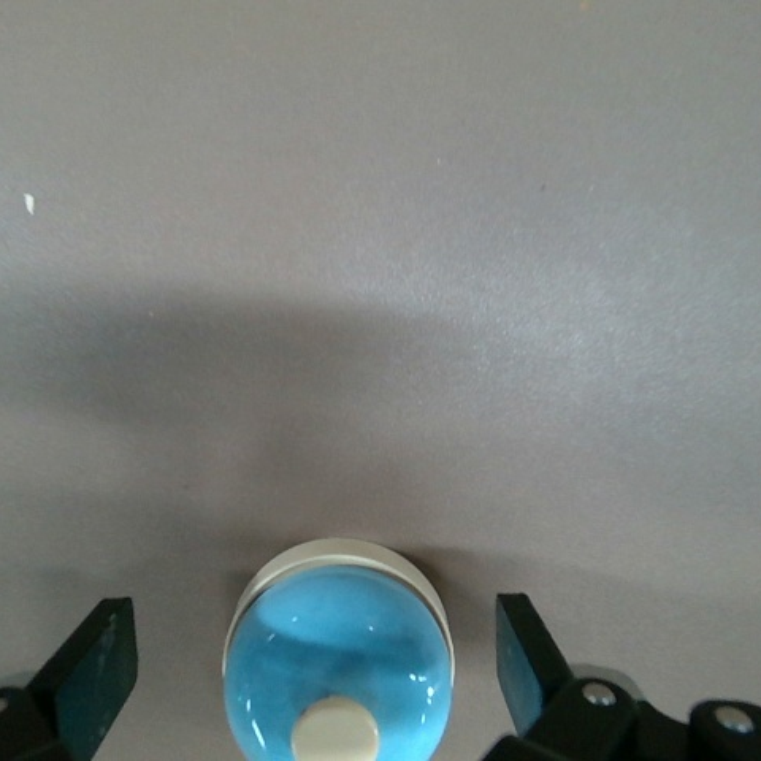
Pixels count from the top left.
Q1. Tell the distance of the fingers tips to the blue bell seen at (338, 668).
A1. 25 millimetres

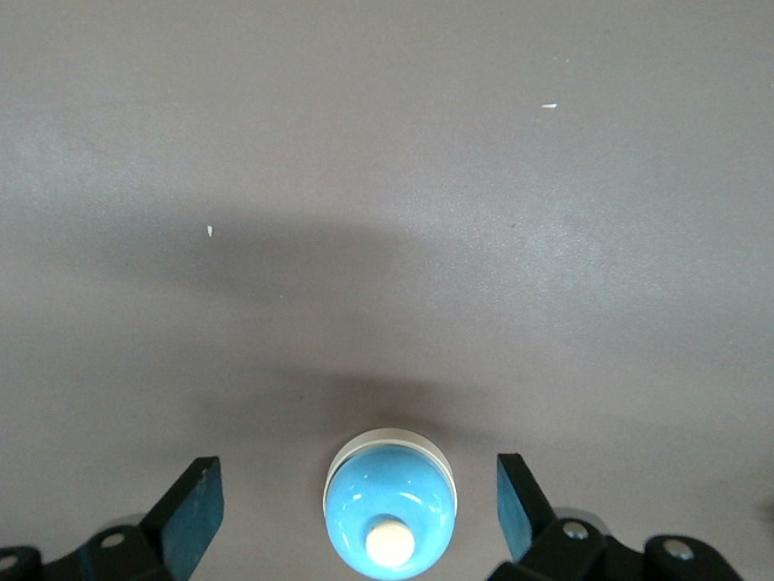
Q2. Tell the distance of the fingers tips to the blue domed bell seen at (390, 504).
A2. 41 millimetres

